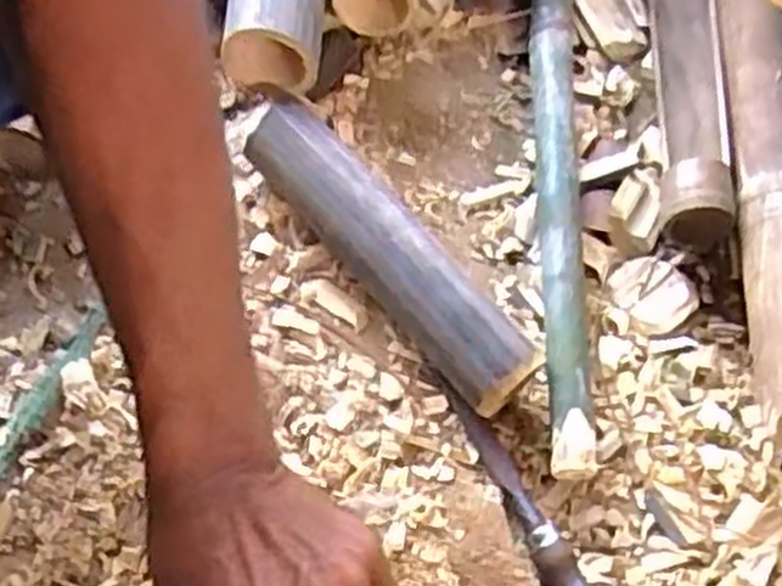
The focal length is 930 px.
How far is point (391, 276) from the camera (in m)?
0.587
